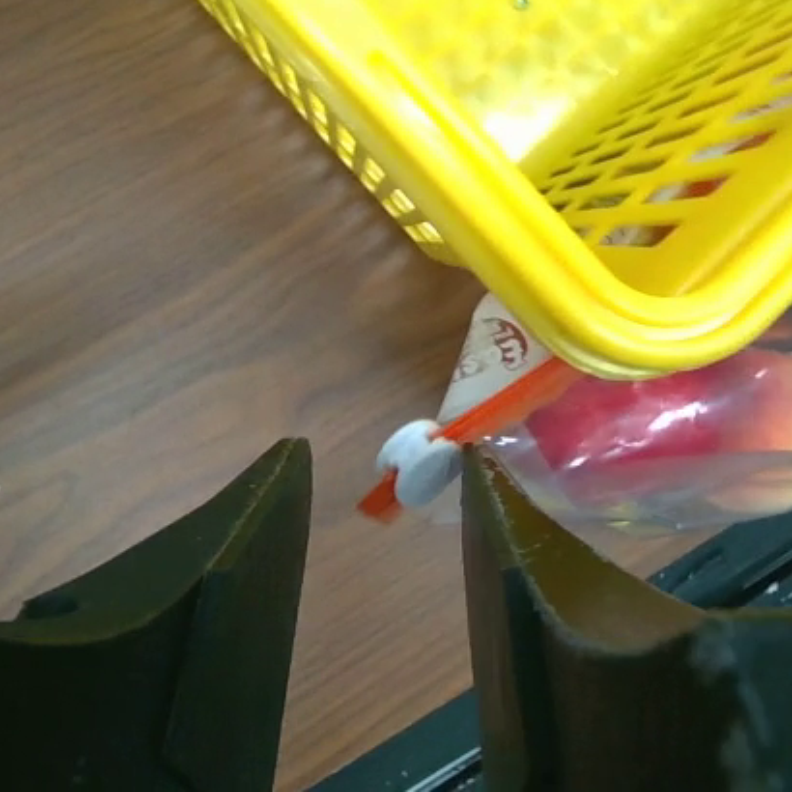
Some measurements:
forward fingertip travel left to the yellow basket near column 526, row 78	0.25 metres
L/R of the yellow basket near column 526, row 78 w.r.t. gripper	right
